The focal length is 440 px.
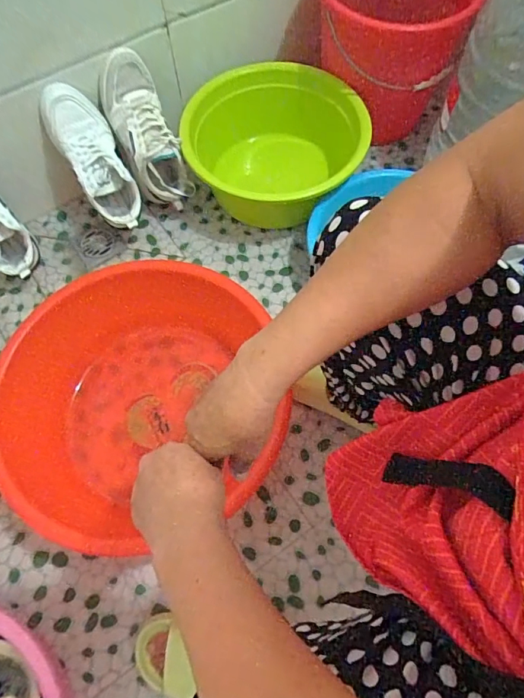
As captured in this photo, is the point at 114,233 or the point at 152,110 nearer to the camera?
the point at 152,110

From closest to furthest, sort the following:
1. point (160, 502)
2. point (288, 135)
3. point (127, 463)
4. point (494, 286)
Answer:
point (160, 502) → point (494, 286) → point (127, 463) → point (288, 135)

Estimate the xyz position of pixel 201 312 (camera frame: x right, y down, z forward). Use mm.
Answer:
(-113, -68, 812)

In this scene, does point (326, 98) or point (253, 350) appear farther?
point (326, 98)

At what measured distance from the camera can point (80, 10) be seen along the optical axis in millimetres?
804

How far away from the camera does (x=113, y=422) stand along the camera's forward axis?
2.711ft

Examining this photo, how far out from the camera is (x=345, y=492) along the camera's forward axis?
479 mm

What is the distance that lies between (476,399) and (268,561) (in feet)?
1.599

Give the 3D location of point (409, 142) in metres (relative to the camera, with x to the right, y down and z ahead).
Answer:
(0.390, -0.545, 1.154)

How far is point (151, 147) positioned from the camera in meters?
0.885

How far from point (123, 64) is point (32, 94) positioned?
7.27 inches

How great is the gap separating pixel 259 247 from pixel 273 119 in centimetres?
34.4

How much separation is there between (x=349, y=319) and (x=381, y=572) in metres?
0.256

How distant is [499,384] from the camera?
1.292 ft

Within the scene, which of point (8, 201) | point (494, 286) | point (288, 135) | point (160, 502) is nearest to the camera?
point (160, 502)

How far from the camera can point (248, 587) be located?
272 mm

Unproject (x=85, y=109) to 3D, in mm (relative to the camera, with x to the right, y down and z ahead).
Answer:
(-339, -461, 841)

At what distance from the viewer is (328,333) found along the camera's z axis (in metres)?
0.324

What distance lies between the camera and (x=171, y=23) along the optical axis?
2.978 feet

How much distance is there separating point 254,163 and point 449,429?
935mm

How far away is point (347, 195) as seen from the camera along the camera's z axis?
0.887 metres

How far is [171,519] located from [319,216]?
2.375ft
